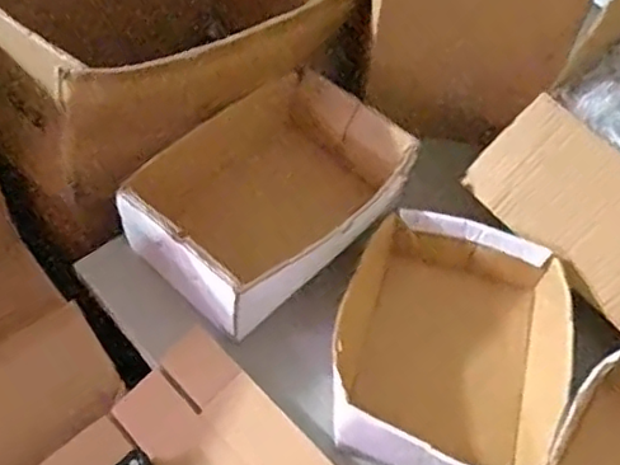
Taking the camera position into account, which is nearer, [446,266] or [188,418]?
[188,418]

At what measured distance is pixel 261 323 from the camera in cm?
71.4

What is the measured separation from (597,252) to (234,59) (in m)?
0.395

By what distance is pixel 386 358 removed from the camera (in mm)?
705

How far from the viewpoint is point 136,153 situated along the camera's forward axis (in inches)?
29.77

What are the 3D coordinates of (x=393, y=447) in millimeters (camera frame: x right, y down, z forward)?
(66, 172, 611)

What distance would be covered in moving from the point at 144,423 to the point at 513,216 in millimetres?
404

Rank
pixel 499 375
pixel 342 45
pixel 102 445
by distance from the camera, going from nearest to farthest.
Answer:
pixel 102 445 < pixel 499 375 < pixel 342 45

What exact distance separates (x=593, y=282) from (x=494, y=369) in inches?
4.81

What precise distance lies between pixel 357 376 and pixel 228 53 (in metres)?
0.339

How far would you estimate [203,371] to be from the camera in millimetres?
664

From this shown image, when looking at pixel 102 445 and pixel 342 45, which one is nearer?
pixel 102 445

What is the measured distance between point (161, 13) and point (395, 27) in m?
0.455

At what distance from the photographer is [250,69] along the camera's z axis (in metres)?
0.756

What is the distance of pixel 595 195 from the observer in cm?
71.4

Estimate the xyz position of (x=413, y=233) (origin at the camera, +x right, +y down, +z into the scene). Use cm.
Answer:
(10.1, 0.0, 73.7)

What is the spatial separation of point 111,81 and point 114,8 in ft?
1.436

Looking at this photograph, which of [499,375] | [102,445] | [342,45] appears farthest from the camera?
[342,45]

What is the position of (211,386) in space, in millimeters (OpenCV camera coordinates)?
(-87, 136, 660)

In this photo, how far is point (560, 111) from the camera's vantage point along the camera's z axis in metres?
0.742

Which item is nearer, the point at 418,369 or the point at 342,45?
the point at 418,369

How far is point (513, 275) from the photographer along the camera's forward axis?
738 millimetres

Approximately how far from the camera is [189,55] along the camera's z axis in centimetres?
72.1
